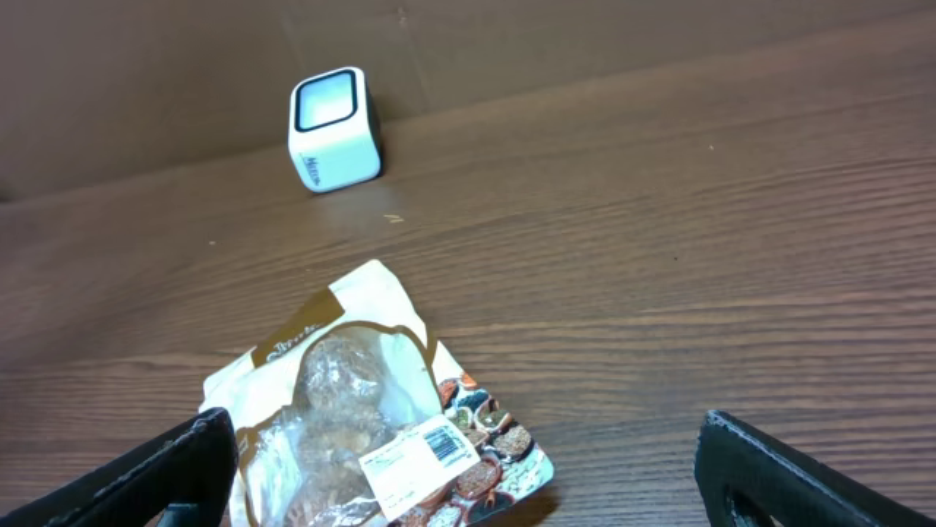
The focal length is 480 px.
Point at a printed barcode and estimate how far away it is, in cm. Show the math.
Pixel: (446, 447)
Endpoints: (435, 429), (455, 460)
Span in pixels = √((455 − 435)² + (460 − 429)²) = 37 px
Physical span ≈ 1.8 cm
Distance = focal length × physical span / span in pixels = 480 × 1.8 / 37 = 23.4 cm
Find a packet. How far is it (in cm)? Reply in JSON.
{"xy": [340, 393], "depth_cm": 27.2}
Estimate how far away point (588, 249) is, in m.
0.346
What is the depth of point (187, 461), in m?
0.079
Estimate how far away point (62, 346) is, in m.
0.438
